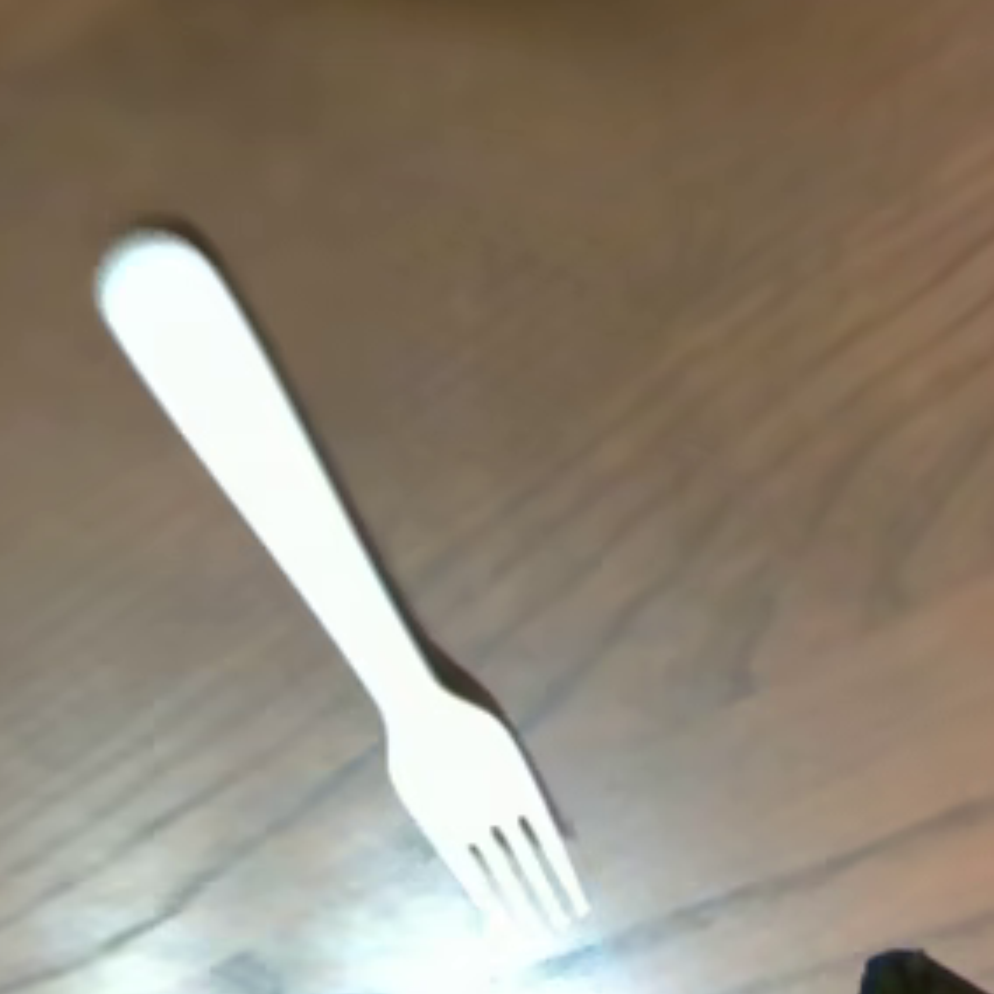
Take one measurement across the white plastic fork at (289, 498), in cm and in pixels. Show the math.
Actual size ≈ 16.5 cm
Edges: (126, 237), (556, 925)
Size in pixels = √((556 - 126)² + (925 - 237)²) = 811 px
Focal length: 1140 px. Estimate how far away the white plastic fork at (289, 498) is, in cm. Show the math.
Distance from the camera = focal length · actual size / size in pixels = 1140 · 16.5 / 811 = 23.2 cm
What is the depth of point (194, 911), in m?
0.243
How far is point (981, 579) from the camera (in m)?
0.227
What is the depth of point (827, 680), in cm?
23.2
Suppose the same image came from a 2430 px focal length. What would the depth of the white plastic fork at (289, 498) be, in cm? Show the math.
Distance from the camera = focal length · actual size / size in pixels = 2430 · 16.5 / 811 = 49.4 cm
